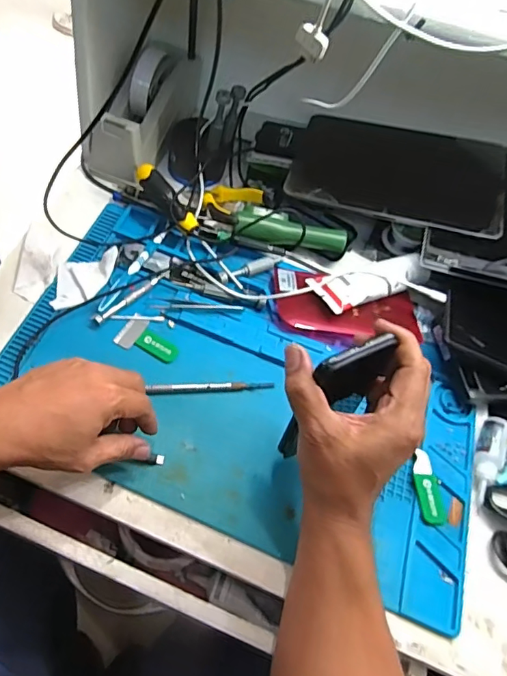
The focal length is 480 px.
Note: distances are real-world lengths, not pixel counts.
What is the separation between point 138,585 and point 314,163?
0.540 meters

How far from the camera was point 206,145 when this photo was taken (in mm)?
598

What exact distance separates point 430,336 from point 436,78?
0.345 m

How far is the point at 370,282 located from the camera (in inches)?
22.37

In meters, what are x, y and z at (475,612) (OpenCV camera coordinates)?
(0.181, 0.236, 0.459)

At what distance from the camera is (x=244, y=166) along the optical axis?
655 millimetres

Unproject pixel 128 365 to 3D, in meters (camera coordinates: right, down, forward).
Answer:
(-0.137, 0.029, 0.489)

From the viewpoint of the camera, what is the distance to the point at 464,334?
62.9 cm

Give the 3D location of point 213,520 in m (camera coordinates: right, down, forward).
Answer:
(-0.042, 0.166, 0.437)

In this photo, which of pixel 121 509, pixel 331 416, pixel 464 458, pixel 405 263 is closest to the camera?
pixel 331 416

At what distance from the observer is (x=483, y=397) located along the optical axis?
0.549 m

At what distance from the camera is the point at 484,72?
2.144 ft

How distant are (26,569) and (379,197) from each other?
0.662 m

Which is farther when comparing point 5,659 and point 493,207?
point 493,207

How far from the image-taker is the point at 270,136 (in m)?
0.669

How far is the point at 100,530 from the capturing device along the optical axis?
1.611ft

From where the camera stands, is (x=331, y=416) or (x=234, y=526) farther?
(x=234, y=526)

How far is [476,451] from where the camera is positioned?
530 mm

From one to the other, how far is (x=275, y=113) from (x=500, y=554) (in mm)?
582

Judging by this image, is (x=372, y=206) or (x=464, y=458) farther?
(x=372, y=206)

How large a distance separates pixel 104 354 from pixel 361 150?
0.445 m

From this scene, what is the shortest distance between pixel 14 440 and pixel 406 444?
28.1cm

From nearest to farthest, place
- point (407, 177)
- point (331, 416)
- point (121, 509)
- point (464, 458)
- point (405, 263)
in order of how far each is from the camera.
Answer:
point (331, 416)
point (121, 509)
point (464, 458)
point (405, 263)
point (407, 177)
